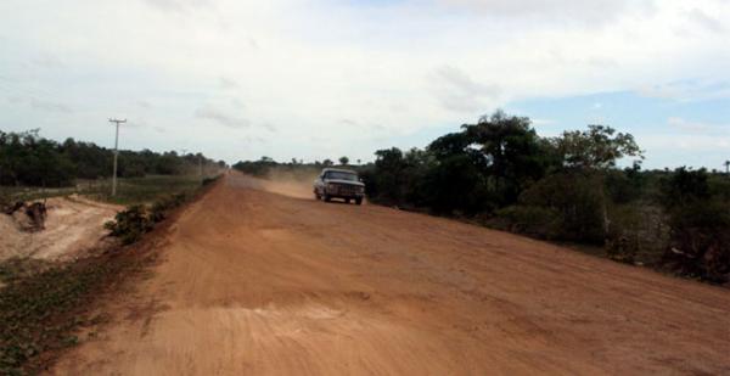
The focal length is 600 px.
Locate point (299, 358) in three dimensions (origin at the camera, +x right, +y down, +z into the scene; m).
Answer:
(-0.70, 1.83, 6.48)

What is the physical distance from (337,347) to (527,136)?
23.1 meters

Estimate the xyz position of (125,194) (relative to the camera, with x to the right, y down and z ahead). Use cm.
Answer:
(-1989, 51, 5016)

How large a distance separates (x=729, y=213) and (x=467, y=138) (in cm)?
1615

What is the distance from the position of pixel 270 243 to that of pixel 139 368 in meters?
8.66

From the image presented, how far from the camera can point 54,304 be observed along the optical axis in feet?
32.7

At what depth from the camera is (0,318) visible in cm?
959

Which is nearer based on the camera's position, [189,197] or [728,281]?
[728,281]

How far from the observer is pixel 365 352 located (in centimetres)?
667

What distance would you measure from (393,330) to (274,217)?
46.1 ft

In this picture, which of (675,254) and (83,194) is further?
(83,194)

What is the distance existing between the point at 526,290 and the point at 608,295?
1361 millimetres

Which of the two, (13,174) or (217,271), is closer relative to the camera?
(217,271)

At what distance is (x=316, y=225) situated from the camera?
61.6ft

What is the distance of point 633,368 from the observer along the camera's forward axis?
638 centimetres

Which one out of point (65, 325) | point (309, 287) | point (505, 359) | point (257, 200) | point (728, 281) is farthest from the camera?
point (257, 200)

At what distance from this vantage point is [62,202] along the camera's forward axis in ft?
117

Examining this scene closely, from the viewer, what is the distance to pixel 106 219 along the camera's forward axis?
95.3 feet

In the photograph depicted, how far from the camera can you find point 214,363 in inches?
251

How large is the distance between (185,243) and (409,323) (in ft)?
28.9

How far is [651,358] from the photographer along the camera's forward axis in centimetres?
672

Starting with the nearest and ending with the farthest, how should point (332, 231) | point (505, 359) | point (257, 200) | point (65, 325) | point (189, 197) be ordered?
1. point (505, 359)
2. point (65, 325)
3. point (332, 231)
4. point (257, 200)
5. point (189, 197)

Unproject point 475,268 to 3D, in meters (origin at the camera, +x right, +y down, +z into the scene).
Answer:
(2.22, 1.62, 12.13)
